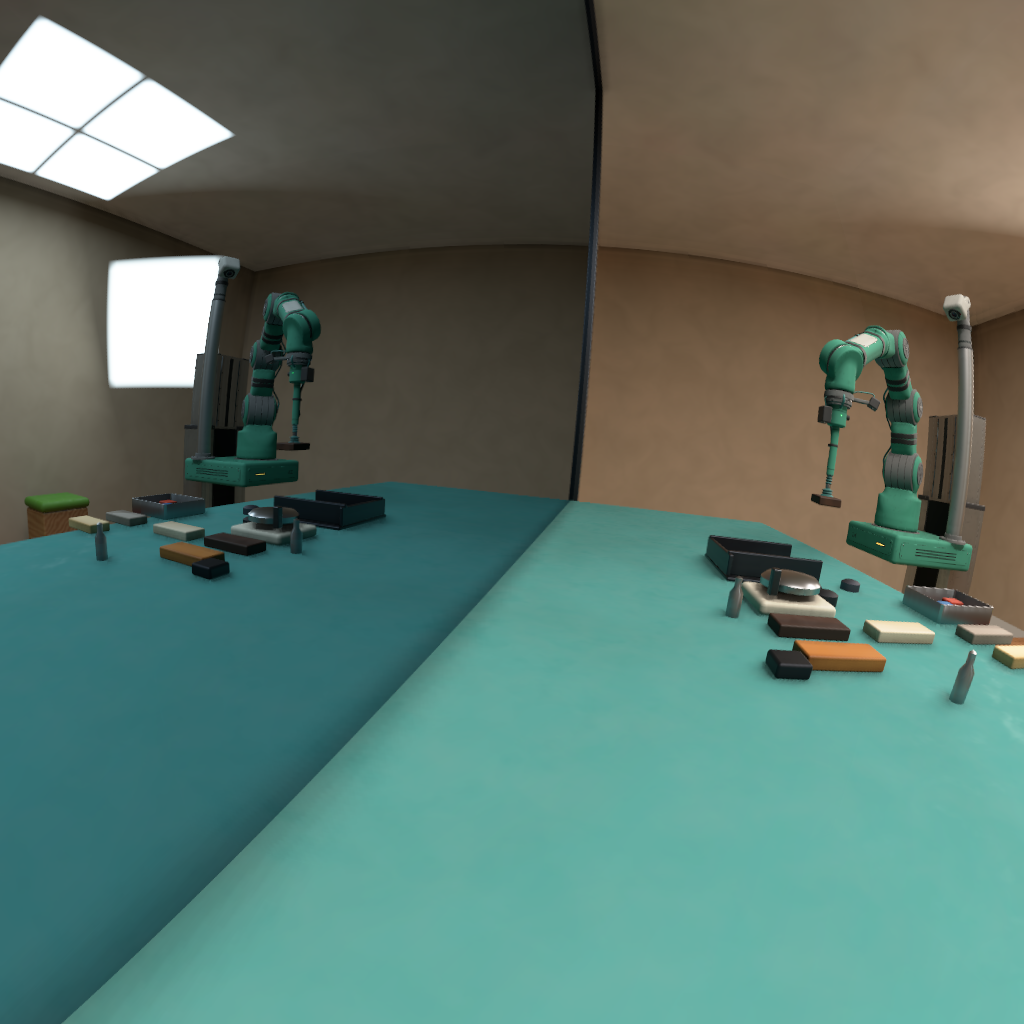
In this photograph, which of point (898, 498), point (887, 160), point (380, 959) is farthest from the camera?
point (887, 160)

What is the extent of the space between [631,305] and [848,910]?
4492 mm

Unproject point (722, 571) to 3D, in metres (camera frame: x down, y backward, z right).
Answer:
(0.112, -0.827, 0.397)

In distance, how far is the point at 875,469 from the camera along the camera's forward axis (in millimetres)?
3651

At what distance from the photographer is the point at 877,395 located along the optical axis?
11.673ft

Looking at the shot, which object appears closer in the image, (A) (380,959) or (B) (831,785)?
(A) (380,959)

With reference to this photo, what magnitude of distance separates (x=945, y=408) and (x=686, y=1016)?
18.560ft

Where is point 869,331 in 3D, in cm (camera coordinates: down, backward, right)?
(-45.3, -89.0, 89.8)

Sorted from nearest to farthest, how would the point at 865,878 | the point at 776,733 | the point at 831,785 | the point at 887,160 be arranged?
the point at 865,878, the point at 831,785, the point at 776,733, the point at 887,160

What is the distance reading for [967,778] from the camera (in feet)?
0.648

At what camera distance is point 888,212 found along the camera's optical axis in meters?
2.094

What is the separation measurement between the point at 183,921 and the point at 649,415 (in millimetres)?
4334

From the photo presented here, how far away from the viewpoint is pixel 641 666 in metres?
0.435

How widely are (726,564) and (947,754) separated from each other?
0.577 m

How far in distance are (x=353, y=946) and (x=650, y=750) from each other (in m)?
0.234

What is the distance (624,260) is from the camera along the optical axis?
3941 mm

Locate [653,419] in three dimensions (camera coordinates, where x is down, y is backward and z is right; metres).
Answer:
(-0.834, -4.081, 1.276)

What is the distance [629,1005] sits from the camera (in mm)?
106

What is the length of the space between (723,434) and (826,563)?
327.0 centimetres

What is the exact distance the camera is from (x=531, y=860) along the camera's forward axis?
193 mm

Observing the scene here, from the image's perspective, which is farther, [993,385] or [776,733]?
[993,385]

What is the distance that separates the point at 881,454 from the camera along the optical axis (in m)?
3.618

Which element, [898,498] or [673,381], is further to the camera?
[673,381]
